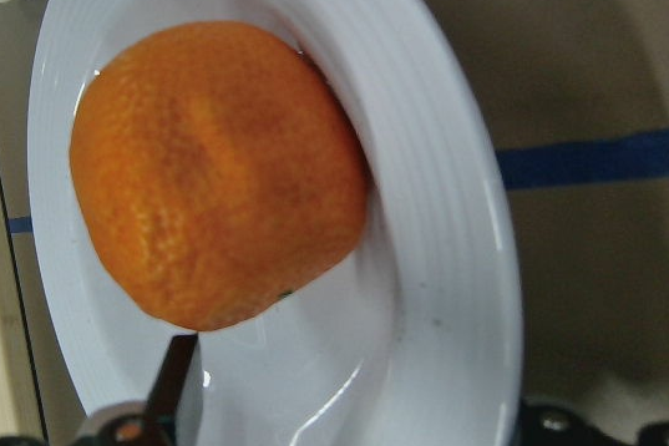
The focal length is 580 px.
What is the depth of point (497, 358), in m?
0.11
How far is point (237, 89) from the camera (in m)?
0.12
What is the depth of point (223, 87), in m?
0.12
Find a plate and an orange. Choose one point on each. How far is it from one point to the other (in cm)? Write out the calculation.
Plate: pixel (394, 353), depth ≈ 12.9 cm
Orange: pixel (217, 162), depth ≈ 11.9 cm
Difference across the image ≈ 5.7 cm
Depth difference = 12.9 - 11.9 = 1.0 cm
Total distance = √(difference across the image² + depth difference²) = √(5.7² + 1.0²) = 5.8 cm
